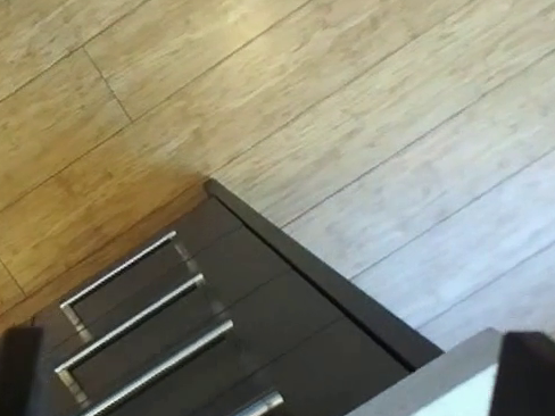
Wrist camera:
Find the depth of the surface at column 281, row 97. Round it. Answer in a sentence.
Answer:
The distance between the lens and the surface at column 281, row 97 is 1.4 m.
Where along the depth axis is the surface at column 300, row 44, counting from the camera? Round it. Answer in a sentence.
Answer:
The camera depth at the surface at column 300, row 44 is 1.3 m.
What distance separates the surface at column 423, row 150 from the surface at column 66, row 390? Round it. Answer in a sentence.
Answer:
The segment joining the surface at column 423, row 150 and the surface at column 66, row 390 has a length of 0.8 m.
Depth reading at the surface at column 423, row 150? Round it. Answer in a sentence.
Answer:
Measured from the camera, the surface at column 423, row 150 is 1.4 m away.
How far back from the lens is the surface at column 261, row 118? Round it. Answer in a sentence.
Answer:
The camera's distance to the surface at column 261, row 118 comes out to 1.4 m.
